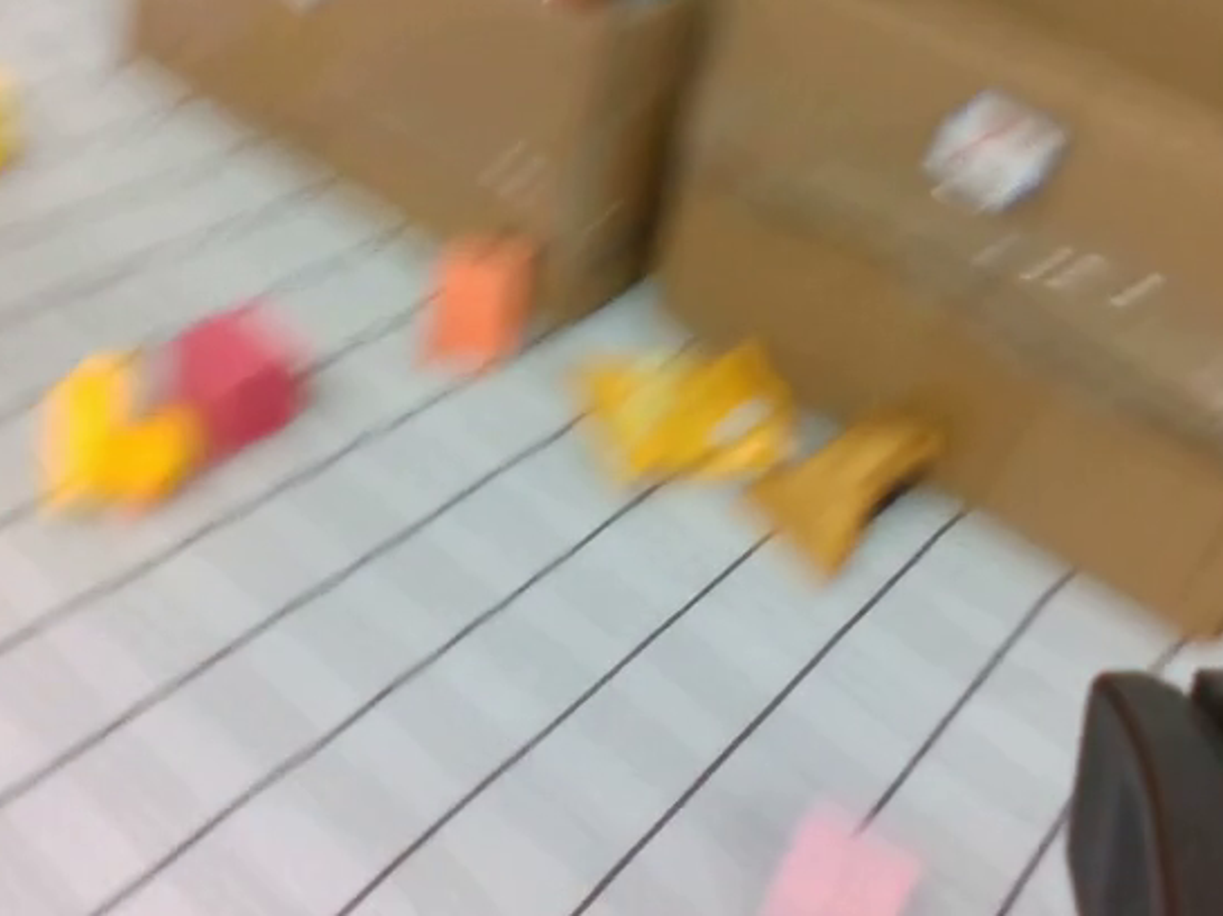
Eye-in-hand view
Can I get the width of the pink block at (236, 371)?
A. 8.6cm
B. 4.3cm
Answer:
B.
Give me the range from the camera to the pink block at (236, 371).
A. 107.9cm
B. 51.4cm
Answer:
B.
